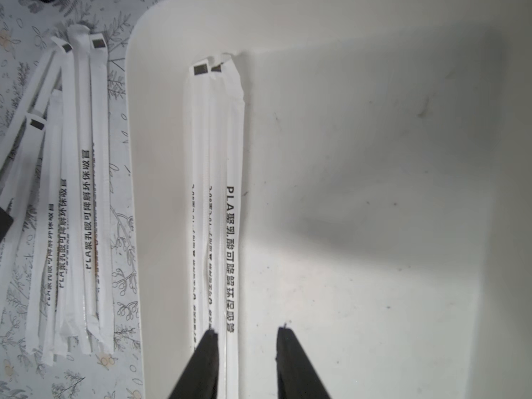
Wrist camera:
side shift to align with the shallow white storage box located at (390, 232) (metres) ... 0.076 to the right
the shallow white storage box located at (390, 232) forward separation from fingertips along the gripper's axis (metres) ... 0.047
